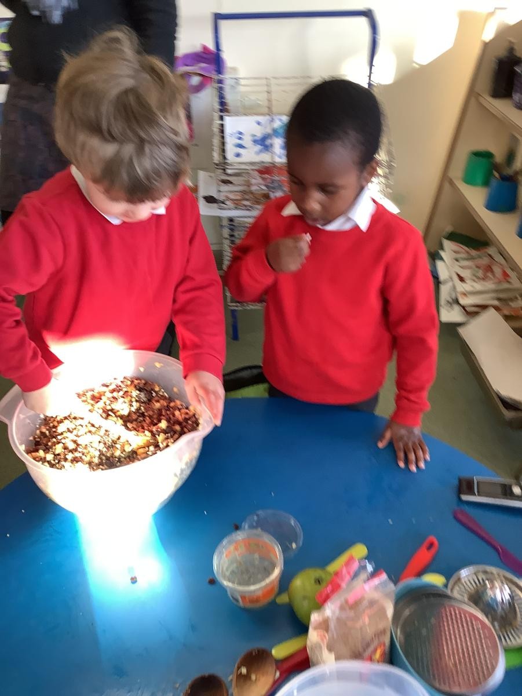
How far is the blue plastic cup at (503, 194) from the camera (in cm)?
225.4
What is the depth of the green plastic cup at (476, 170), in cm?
241.8
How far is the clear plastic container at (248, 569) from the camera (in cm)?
73.6
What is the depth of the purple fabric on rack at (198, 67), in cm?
210.4
